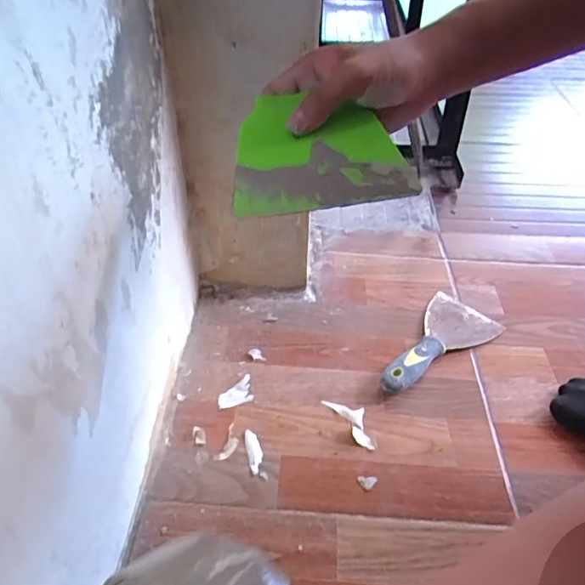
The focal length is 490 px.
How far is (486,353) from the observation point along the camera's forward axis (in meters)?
0.620

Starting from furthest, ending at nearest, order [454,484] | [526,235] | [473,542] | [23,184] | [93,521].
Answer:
[526,235] → [454,484] → [473,542] → [93,521] → [23,184]

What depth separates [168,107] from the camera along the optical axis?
48.8 cm

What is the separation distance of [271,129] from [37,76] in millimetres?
153

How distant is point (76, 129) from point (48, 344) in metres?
0.132

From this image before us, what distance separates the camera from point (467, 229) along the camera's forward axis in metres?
0.827

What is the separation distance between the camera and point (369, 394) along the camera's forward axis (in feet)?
1.863

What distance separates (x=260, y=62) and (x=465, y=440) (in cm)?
45.1

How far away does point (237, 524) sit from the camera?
451 millimetres

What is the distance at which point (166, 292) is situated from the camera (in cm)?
50.7

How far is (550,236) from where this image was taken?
2.683 feet

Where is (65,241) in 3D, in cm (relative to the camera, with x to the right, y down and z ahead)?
(-13.7, -3.1, 29.6)

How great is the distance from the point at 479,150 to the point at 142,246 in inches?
33.53

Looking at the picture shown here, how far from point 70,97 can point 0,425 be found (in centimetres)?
18.9

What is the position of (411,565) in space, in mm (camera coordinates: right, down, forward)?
(106, 241, 433)

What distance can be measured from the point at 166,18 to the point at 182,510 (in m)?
0.459

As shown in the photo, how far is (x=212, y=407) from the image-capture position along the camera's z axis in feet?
1.797

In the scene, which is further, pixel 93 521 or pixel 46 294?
pixel 93 521

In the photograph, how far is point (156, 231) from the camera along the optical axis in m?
0.471

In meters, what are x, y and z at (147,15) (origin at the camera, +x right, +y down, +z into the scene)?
(-0.123, -0.235, 0.417)

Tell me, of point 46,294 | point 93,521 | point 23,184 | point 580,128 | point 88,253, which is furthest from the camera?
point 580,128

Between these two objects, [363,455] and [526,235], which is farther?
[526,235]
